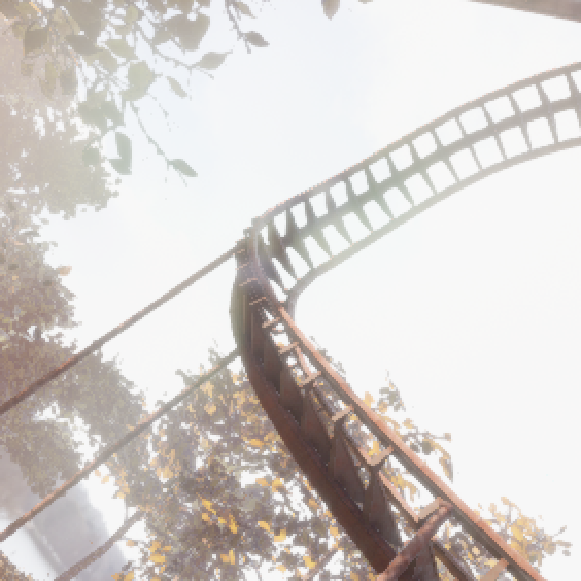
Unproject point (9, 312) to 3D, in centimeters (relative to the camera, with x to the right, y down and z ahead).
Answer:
(-3022, 193, 7157)

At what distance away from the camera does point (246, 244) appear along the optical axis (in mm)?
15310

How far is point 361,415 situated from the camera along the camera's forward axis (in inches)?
369

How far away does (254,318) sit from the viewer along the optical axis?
12.6m

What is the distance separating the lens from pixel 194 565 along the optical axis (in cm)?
6885

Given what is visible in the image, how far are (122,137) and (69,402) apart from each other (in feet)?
188

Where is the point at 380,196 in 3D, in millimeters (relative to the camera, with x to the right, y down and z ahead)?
(2819, -3041, 20504)

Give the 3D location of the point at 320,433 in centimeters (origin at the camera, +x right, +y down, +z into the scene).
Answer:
(48, 221, 1077)

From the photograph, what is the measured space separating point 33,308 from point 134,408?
666 inches

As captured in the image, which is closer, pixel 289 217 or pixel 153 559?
pixel 289 217

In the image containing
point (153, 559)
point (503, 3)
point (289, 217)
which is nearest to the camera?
point (503, 3)

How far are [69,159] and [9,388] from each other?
24.9 meters

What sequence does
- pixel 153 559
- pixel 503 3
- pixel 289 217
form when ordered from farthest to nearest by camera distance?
pixel 153 559 > pixel 289 217 > pixel 503 3

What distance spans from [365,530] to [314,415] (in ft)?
6.39

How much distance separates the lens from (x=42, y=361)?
6964 centimetres

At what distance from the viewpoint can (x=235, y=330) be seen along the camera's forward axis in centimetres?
1397

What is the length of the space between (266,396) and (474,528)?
15.6 ft

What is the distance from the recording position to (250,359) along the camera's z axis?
42.1 feet

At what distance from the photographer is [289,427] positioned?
36.0 ft

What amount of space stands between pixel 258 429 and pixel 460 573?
59709 millimetres

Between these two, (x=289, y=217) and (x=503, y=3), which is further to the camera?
(x=289, y=217)

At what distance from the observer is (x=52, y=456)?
208 ft
